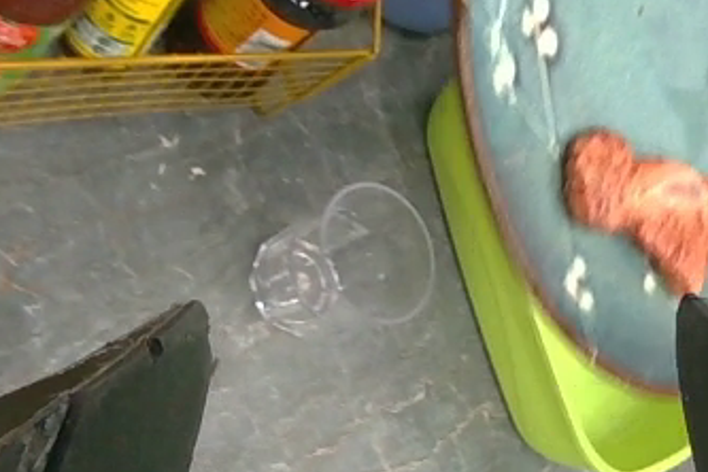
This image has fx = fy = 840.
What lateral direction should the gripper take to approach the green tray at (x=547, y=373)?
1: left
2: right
2
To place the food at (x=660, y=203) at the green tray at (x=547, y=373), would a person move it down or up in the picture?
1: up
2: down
2
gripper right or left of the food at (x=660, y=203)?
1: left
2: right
1
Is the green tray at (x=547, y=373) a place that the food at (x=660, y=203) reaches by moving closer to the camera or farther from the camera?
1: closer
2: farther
2
